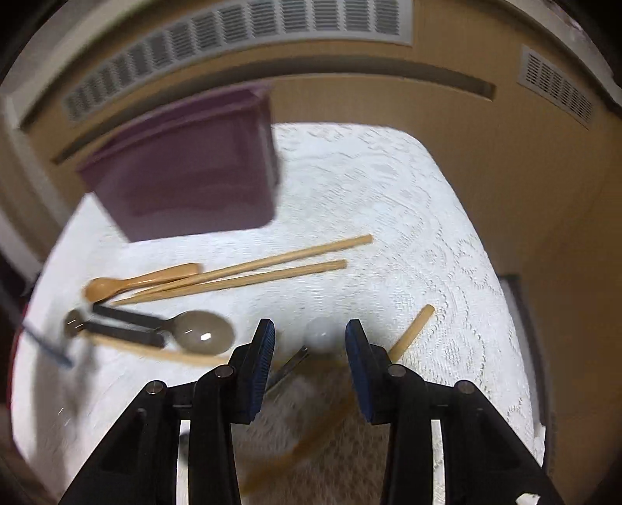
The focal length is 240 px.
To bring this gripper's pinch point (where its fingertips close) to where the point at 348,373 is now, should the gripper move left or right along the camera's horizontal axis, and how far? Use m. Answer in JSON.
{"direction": "right", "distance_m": 0.021}

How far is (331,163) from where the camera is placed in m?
0.246

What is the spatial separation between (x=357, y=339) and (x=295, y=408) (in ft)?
0.188

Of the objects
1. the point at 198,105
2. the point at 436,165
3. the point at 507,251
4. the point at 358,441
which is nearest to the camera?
the point at 358,441

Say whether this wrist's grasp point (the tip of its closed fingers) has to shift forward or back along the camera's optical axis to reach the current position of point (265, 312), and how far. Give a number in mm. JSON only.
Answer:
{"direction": "forward", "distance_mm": 23}

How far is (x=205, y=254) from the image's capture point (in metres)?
0.186

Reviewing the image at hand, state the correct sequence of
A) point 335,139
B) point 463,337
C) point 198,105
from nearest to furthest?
point 463,337 → point 198,105 → point 335,139

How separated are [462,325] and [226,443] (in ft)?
0.499

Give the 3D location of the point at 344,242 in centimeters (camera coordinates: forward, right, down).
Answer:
(17.8, 2.6, -1.6)

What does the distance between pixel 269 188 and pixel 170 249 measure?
0.359 ft

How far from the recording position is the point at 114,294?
16.5cm

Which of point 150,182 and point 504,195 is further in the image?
point 504,195

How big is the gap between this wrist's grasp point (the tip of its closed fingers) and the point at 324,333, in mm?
13

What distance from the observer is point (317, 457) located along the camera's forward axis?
0.322ft

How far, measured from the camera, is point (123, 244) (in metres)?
0.206

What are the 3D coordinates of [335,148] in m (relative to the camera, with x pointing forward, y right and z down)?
(0.263, 0.031, -0.138)

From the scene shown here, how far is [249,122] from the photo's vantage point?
0.121m

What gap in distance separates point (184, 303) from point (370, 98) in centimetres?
32.1

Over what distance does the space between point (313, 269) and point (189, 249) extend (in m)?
0.112

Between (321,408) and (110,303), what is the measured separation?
202mm

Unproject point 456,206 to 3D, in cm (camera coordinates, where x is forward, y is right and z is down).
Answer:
(20.0, 14.5, -5.7)

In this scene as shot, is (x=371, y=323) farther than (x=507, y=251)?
No

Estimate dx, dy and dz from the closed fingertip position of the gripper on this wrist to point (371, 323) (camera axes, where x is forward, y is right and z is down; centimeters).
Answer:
(1.4, 3.7, 0.0)

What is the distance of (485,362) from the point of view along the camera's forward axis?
0.116 m

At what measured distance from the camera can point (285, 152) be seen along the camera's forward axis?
267 millimetres

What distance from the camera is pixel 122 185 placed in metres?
0.140

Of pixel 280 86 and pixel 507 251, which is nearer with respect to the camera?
pixel 280 86
